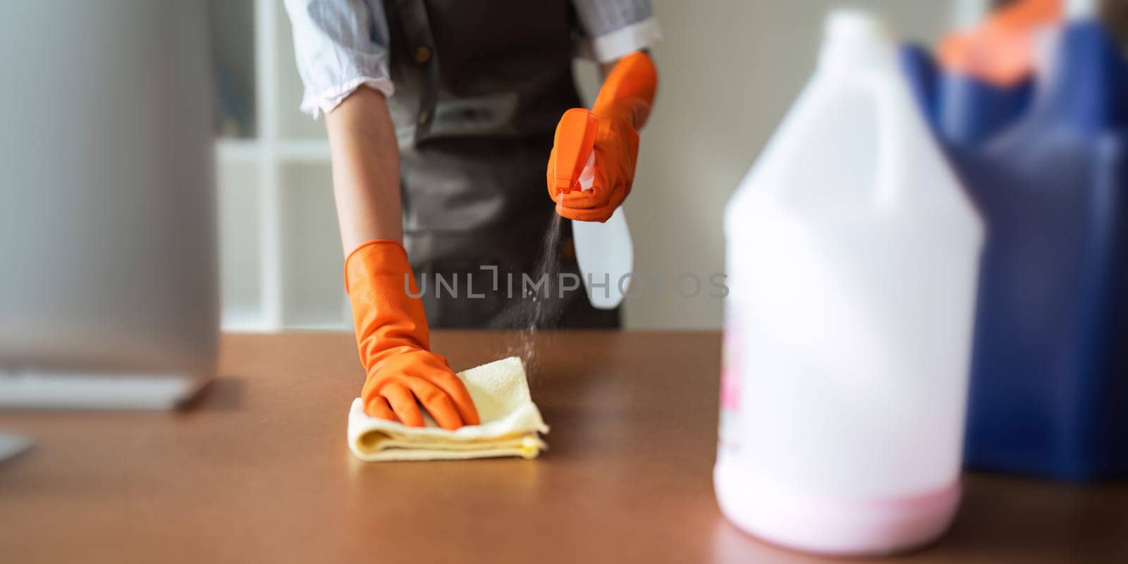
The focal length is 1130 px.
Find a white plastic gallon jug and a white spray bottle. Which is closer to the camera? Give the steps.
White plastic gallon jug: at (849, 314), depth ≈ 71.5 cm
White spray bottle: at (603, 251), depth ≈ 133.3 cm
Depths: 71.5 < 133.3
Answer: white plastic gallon jug
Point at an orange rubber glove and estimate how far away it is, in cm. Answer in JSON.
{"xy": [400, 343], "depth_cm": 111.8}
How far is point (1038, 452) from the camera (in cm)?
83.3
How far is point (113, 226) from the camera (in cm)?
90.6
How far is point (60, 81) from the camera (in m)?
0.856
